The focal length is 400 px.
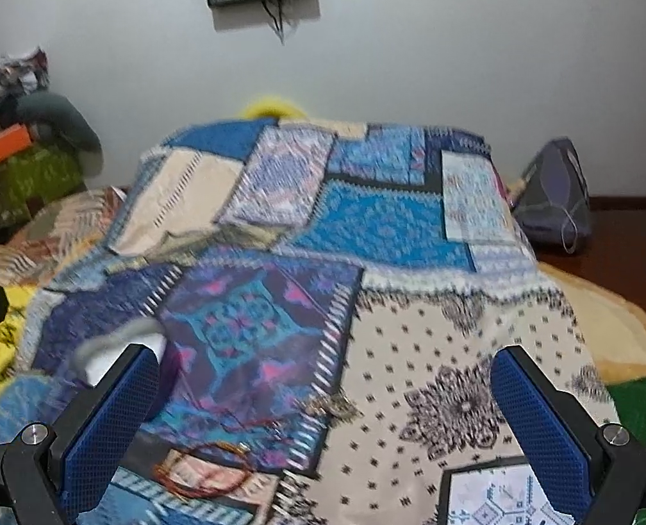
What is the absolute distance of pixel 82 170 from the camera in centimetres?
170.6

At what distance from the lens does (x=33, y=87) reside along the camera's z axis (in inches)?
50.45

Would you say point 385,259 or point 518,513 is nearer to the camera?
point 518,513

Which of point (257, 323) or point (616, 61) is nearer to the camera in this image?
point (257, 323)

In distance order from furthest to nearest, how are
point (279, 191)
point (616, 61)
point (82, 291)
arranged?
point (616, 61), point (279, 191), point (82, 291)

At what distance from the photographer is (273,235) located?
1.833ft

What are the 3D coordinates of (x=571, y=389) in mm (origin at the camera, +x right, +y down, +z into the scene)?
(182, 96, 240)

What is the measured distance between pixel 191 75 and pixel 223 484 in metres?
1.570

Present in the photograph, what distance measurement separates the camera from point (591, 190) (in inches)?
60.40

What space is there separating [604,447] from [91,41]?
195.8cm

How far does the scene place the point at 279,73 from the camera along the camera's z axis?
140.9cm

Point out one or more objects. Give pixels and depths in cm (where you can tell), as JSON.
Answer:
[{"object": "tin", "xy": [109, 347], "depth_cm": 33.6}, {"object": "bag", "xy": [552, 194], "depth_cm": 128.6}, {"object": "red bracelet", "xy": [204, 468]}]

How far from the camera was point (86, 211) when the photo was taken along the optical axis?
1049 mm

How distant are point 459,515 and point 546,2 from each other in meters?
1.659

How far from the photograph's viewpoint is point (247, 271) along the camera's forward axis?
43.8 centimetres

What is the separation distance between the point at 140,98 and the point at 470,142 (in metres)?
1.398

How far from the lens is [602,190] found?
1523 millimetres

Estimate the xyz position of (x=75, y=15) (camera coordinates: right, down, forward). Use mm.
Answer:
(-1120, -1093, 1261)
